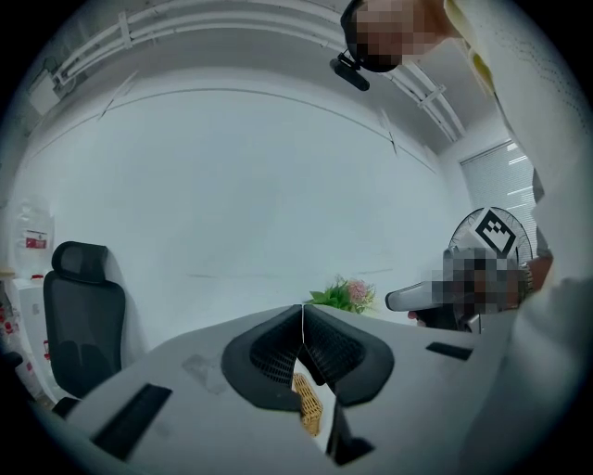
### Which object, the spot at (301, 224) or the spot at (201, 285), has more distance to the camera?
spot at (301, 224)

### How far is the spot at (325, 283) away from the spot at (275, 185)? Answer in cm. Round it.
49

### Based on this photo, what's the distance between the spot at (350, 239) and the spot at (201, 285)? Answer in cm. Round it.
68

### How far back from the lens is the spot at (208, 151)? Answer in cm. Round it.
51

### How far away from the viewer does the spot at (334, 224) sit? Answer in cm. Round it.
65

